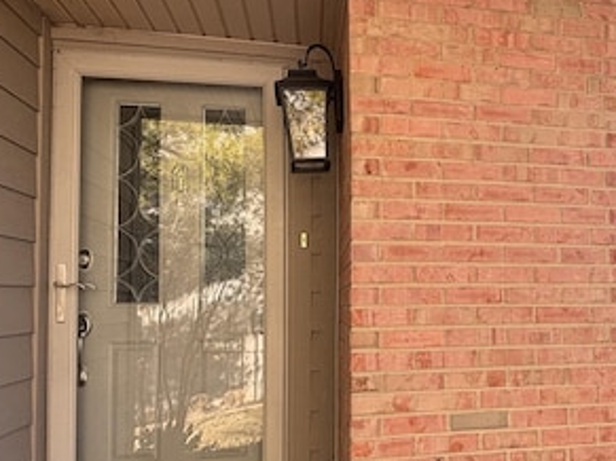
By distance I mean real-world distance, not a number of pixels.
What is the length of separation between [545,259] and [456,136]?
550mm

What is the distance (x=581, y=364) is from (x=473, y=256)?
0.57m

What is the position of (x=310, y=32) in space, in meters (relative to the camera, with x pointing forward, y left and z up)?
(2.95, -0.04, 0.92)

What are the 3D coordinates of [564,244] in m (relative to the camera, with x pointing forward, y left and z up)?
(2.06, -0.95, -0.05)

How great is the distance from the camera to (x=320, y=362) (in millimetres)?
2957

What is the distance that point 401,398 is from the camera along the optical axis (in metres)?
1.99

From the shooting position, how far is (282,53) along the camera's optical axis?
3.11 metres

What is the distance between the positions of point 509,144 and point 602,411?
1042 millimetres

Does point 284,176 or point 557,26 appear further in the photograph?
point 284,176

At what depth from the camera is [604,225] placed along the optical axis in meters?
2.07

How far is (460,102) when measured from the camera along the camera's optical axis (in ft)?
6.93

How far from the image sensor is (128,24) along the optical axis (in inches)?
120

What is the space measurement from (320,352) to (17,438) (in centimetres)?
128

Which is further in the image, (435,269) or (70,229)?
(70,229)

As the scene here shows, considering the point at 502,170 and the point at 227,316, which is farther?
the point at 227,316

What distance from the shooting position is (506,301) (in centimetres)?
203

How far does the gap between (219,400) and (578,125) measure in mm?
2079

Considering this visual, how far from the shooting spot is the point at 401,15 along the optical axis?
214 centimetres

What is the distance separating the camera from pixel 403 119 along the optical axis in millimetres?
2091

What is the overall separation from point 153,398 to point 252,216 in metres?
0.99

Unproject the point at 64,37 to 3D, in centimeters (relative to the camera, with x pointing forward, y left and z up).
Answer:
(312, 105, 86)
